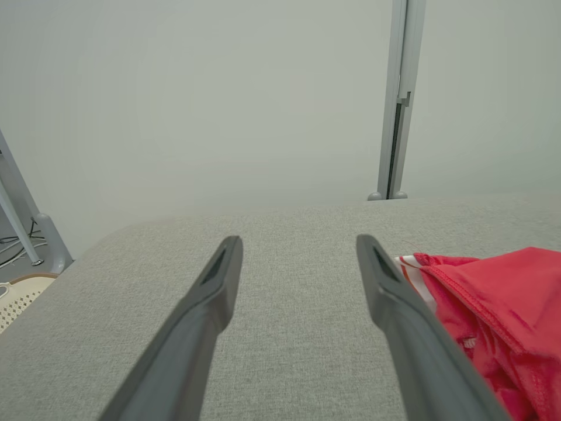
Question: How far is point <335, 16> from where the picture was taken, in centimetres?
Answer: Approx. 63.5 centimetres.

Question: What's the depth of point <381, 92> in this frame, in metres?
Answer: Approx. 0.698 metres.

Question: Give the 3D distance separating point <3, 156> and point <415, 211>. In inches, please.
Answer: Approx. 43.2 inches.

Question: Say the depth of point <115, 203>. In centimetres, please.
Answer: Approx. 84.7 centimetres.

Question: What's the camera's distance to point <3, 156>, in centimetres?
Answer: Approx. 85.6 centimetres.

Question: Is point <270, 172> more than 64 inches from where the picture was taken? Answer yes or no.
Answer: No.

